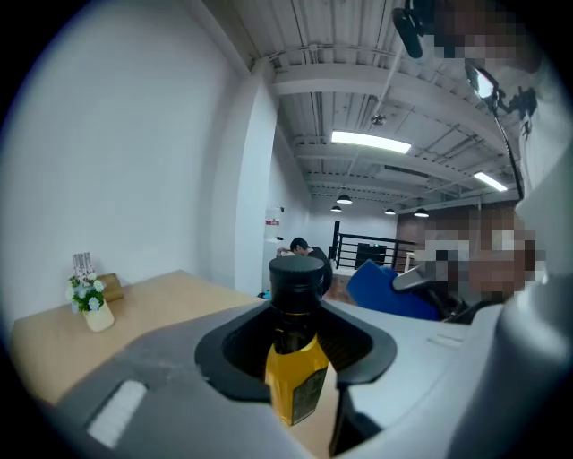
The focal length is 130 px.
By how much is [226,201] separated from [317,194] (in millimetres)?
4320

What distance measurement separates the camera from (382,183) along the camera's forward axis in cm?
380.7

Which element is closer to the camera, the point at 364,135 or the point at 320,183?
the point at 364,135

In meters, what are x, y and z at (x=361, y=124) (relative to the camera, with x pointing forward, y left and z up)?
(1.804, -1.249, 1.825)

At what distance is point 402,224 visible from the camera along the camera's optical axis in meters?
4.722

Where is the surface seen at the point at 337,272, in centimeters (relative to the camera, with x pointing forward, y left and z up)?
(290.5, -112.5, -96.5)

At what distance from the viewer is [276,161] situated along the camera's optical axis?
2.170 meters

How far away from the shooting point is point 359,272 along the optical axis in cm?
19.4

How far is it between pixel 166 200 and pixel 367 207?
18.810 ft

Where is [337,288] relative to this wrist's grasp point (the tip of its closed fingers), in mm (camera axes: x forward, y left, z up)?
(2236, -921, -1048)

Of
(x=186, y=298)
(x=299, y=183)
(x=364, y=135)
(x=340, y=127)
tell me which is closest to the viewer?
(x=186, y=298)

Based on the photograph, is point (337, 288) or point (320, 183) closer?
point (337, 288)

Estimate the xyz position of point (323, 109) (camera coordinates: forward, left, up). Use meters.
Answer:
(1.680, -0.552, 1.901)

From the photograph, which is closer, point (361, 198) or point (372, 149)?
point (372, 149)

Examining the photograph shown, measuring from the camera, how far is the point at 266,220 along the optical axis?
5.810 ft

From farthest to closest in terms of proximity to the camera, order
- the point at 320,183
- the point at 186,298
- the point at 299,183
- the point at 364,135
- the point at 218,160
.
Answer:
the point at 320,183 > the point at 299,183 > the point at 364,135 > the point at 218,160 > the point at 186,298

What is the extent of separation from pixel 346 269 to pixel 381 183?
3.108m

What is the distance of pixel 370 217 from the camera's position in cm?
484.1

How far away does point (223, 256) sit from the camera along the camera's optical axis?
99.4cm

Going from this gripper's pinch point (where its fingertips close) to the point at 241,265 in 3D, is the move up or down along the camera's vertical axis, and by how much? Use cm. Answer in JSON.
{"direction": "down", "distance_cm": 24.8}

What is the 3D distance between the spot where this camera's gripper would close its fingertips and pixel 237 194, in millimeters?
968

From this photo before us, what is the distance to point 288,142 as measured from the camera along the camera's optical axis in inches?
89.04

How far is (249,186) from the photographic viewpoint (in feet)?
3.524

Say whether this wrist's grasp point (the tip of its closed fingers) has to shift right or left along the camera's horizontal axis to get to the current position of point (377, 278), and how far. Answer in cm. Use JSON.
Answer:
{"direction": "right", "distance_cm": 12.7}

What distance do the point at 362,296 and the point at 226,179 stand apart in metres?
1.097

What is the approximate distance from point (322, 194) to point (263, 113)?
4044 mm

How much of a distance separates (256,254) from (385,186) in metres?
4.620
